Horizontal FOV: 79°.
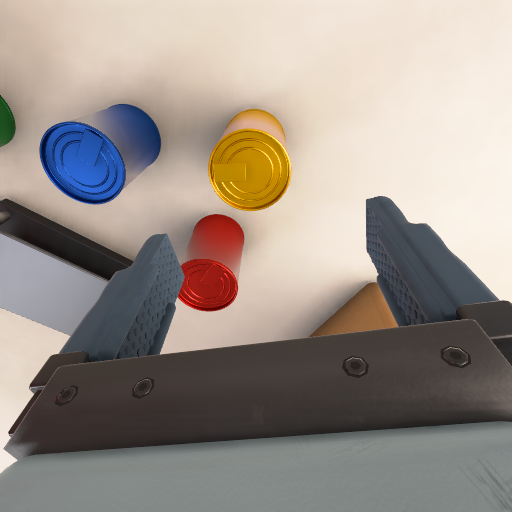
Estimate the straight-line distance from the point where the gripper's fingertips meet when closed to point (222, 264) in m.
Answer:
0.129

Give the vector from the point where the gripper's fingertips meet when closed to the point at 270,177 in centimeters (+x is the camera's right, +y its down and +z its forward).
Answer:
(0.5, -5.2, 7.9)

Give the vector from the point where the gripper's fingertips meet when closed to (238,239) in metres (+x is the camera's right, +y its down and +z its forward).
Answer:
(-0.025, -0.011, 0.182)

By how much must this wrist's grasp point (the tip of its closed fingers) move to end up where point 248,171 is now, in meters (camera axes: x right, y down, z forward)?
(-0.011, -0.056, 0.077)

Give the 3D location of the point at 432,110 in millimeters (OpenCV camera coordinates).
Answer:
(164, -135, 286)

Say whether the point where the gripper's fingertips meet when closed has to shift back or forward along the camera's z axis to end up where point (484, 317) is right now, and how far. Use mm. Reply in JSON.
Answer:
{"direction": "back", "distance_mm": 82}

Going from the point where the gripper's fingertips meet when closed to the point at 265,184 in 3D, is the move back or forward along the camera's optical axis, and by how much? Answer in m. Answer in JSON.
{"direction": "forward", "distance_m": 0.083}

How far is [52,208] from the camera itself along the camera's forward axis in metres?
0.355

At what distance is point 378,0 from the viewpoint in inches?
9.62

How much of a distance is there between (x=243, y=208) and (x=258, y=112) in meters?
0.098

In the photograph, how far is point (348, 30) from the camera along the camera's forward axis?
255 millimetres

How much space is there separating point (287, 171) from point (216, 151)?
5.4 centimetres

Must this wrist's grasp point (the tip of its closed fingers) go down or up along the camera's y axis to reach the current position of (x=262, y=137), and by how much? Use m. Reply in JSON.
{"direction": "up", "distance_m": 0.076}

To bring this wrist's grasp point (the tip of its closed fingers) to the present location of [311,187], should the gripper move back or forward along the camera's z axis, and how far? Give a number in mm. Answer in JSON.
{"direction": "forward", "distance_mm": 177}

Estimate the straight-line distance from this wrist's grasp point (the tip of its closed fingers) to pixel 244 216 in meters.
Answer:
0.203

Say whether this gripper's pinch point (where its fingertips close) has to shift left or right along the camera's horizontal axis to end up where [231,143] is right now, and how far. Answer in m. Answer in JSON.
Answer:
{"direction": "left", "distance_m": 0.023}

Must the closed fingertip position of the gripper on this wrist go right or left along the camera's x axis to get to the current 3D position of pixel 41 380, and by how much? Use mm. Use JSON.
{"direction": "left", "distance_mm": 63}

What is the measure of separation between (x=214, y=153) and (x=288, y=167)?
0.180 ft

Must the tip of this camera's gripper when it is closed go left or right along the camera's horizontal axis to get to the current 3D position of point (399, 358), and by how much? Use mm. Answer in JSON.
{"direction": "right", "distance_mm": 21}

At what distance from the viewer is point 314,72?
0.272 meters
